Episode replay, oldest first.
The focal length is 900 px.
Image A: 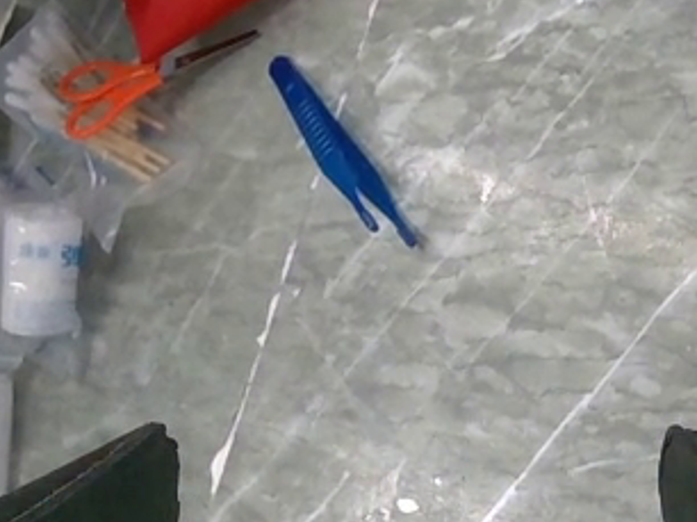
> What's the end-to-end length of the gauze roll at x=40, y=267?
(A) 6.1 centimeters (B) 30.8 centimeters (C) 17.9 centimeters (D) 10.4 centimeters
A
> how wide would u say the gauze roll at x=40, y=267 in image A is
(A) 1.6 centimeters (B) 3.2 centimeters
B
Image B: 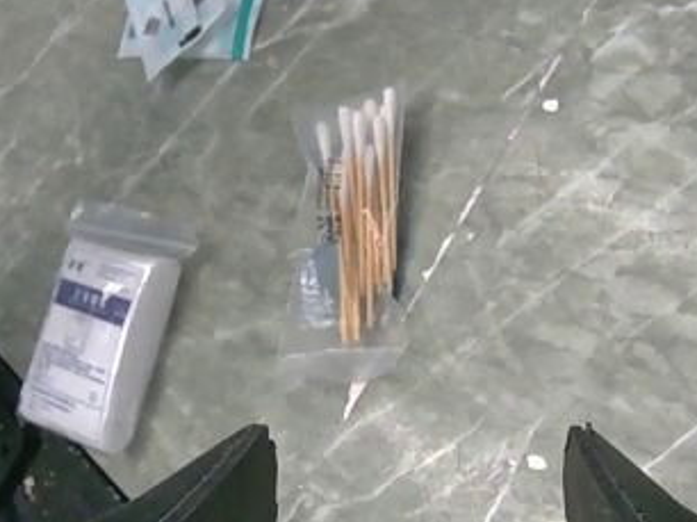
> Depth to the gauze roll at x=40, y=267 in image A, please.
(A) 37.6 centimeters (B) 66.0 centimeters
A
